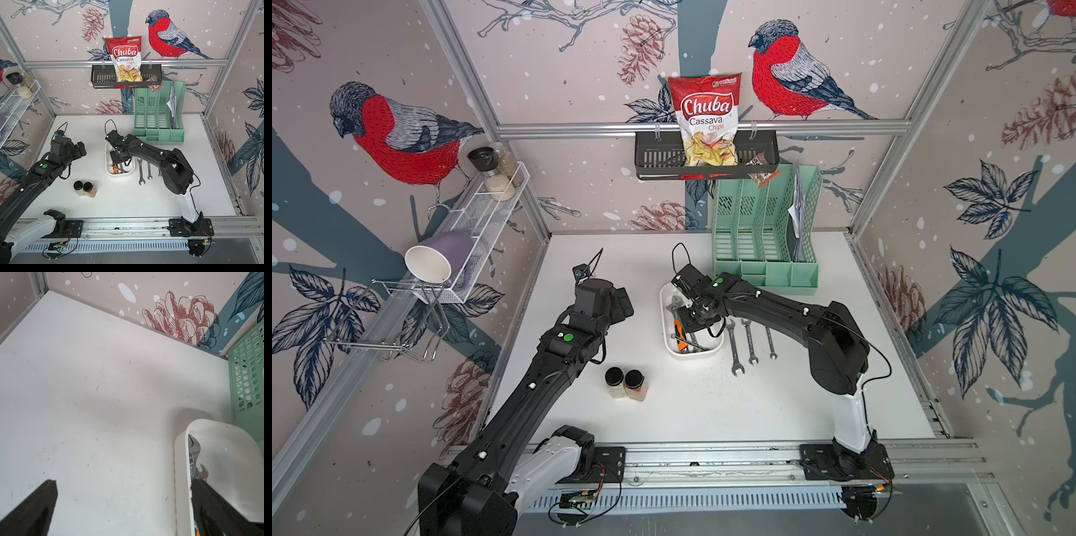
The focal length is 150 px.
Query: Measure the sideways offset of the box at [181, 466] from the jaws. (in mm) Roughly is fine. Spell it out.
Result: Right one hundred five millimetres.
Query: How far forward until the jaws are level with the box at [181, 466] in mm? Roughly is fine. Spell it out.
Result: One hundred thirty-one millimetres.
